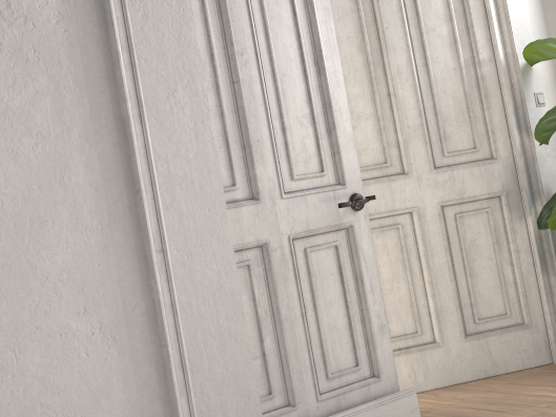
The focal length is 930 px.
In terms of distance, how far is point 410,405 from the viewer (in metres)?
4.21

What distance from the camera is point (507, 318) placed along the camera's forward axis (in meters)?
4.89

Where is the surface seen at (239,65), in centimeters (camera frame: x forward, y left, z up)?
(387, 16, 60)

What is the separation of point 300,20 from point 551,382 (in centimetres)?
206

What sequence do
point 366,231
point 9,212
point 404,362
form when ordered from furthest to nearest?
point 404,362 → point 366,231 → point 9,212

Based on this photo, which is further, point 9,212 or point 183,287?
point 183,287

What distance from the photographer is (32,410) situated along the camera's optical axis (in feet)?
10.3

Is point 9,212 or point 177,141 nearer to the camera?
point 9,212

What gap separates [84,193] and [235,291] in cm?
76

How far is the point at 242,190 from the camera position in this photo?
3838mm

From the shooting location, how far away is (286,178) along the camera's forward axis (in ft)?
13.1

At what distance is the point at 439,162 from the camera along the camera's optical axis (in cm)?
482

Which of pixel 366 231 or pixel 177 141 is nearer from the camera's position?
pixel 177 141

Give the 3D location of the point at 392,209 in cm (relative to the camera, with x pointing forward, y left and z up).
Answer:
(472, -57, 0)

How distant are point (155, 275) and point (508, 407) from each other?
1754 mm

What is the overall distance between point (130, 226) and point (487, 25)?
2.41 meters

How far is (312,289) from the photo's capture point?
401cm

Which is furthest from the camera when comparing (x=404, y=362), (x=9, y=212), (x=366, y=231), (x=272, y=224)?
(x=404, y=362)

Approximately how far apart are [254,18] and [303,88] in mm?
381

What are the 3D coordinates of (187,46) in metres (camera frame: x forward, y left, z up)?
(3.69, 0.36, 0.65)

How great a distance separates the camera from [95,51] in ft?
11.2

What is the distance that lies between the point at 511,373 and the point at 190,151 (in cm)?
219

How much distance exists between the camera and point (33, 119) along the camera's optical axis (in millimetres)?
3236
